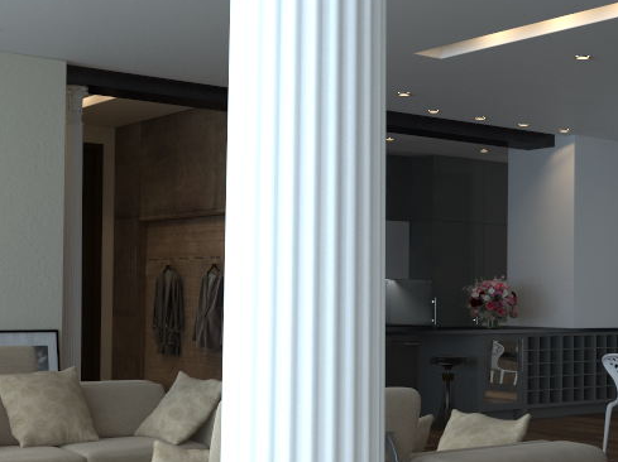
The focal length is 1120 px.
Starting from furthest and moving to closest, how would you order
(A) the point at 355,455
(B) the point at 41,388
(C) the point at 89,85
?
(C) the point at 89,85 > (B) the point at 41,388 > (A) the point at 355,455

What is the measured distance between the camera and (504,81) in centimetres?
897

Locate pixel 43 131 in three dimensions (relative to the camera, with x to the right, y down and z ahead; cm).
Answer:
(-195, -73, 844)

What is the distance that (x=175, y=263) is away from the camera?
1101 centimetres

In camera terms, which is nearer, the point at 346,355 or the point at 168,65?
the point at 346,355

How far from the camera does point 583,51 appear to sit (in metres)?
7.81

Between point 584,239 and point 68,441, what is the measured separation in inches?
274

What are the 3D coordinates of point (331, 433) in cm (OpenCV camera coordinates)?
(2, 20, 111)

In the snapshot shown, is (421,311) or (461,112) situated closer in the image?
(461,112)

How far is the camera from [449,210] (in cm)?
1376

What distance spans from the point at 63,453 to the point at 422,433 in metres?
2.72

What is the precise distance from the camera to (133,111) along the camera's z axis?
10.9 metres

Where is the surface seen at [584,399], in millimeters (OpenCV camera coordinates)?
(2988, 1829, 11942)

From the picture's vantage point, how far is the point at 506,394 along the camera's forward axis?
11150mm

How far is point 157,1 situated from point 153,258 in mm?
4922

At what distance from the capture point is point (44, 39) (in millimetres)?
7886

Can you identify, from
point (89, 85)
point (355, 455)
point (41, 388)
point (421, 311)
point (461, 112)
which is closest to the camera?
point (355, 455)

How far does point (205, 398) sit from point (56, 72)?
3095mm

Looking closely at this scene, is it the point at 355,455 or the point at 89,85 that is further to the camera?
the point at 89,85

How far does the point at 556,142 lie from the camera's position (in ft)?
39.4

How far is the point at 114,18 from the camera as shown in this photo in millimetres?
7221

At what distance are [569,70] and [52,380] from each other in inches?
176

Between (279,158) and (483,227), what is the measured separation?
1315 centimetres
